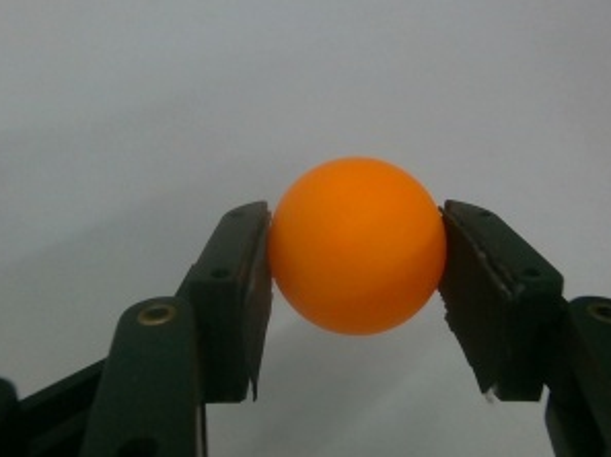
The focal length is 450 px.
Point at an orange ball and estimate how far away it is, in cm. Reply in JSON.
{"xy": [356, 239], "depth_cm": 8.0}
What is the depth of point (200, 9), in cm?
23.8
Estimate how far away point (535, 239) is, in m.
0.212
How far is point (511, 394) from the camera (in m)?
0.073
